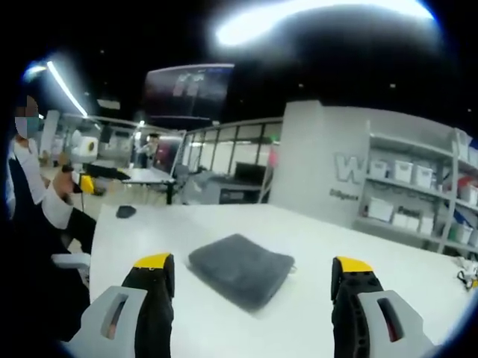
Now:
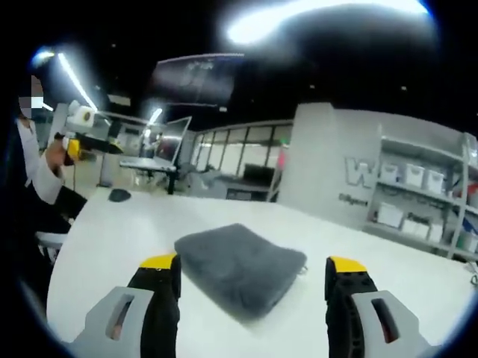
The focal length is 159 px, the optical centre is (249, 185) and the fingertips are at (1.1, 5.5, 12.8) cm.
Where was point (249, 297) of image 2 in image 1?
[252, 292]
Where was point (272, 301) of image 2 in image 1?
[269, 294]
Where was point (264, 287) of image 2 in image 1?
[263, 284]
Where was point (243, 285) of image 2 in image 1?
[246, 284]
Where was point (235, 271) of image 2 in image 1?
[240, 274]
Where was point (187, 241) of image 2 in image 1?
[199, 253]
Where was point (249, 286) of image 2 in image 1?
[252, 284]
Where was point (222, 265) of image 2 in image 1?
[229, 270]
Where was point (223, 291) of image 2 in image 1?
[233, 290]
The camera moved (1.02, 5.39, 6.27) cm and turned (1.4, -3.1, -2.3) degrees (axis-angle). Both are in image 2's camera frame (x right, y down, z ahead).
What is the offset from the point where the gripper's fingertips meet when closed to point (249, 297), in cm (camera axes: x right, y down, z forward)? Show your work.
Match in image 1: (252, 292)
Lens distortion: too large to triangulate
Depth by eye ≈ 16.2 cm
Right of the camera ≈ 0.0 cm
Down from the camera ≈ 13.8 cm
From the fingertips = (right, down, depth) − fingertips = (0.0, 13.8, 16.2) − (1.1, 5.5, 12.8) = (-1.1, 8.3, 3.4) cm
Between the fingers? no
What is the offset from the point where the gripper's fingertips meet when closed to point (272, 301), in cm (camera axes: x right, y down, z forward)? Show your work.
Match in image 1: (269, 294)
Lens distortion: too large to triangulate
Depth by eye ≈ 15.8 cm
Right of the camera ≈ 2.8 cm
Down from the camera ≈ 14.5 cm
From the fingertips = (right, down, depth) − fingertips = (2.8, 14.5, 15.8) − (1.1, 5.5, 12.8) = (1.7, 9.0, 3.0) cm
Between the fingers? no
